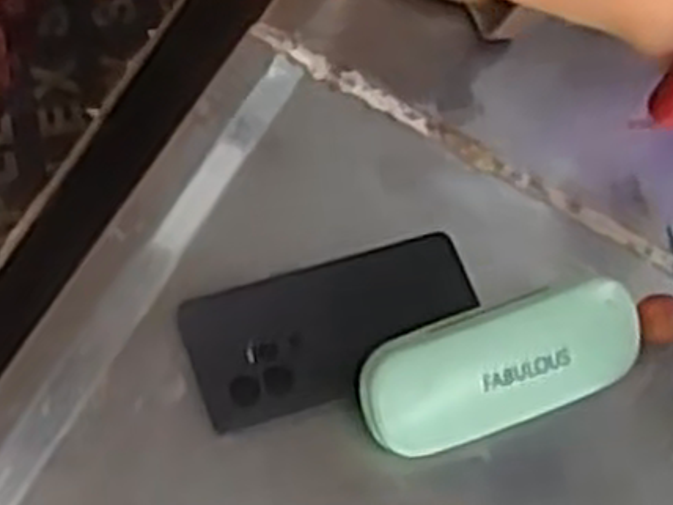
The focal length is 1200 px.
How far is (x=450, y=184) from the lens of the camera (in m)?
0.736

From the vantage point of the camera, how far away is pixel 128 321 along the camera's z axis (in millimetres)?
644

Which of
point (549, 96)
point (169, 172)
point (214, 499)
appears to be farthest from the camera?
point (549, 96)

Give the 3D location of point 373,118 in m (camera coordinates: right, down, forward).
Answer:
(0.022, -0.081, 0.738)

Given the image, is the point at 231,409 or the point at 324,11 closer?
the point at 231,409

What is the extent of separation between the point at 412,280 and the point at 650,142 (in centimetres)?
19.3

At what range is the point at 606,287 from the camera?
0.669 metres

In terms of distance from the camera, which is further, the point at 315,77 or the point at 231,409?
the point at 315,77

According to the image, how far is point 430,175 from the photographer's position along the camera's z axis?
2.416 ft

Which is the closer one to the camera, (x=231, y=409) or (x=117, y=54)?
(x=231, y=409)

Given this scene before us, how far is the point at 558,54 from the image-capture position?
2.495ft

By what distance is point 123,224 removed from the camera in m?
0.662

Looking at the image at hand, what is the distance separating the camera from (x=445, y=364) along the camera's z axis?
632 millimetres

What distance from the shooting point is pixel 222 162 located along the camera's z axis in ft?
2.287

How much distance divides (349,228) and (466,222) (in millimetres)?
69

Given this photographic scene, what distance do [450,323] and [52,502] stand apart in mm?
227

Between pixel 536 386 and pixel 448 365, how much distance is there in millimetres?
49

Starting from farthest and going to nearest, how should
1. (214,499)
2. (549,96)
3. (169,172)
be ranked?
(549,96) → (169,172) → (214,499)

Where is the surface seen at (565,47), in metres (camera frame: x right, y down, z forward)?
(0.139, -0.125, 0.758)

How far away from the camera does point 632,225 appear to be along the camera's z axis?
744 mm

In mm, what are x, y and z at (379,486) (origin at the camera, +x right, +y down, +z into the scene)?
(22, 124, 644)

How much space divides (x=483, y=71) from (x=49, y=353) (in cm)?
32.8

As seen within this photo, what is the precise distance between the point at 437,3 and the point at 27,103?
269 millimetres
